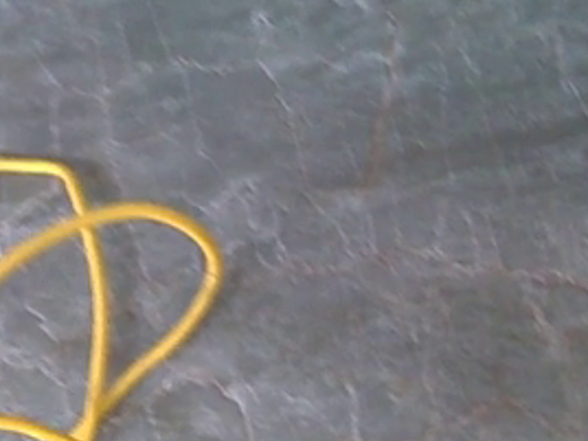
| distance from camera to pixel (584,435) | 0.177 m |
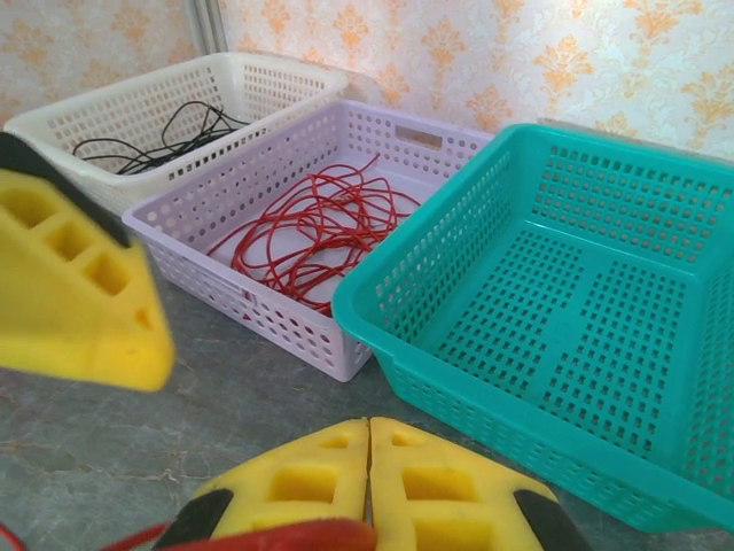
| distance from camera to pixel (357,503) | 0.061 m |
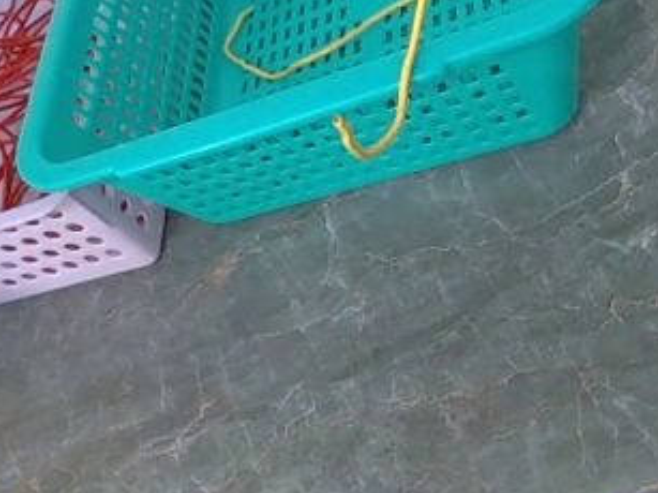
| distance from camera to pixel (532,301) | 0.340 m |
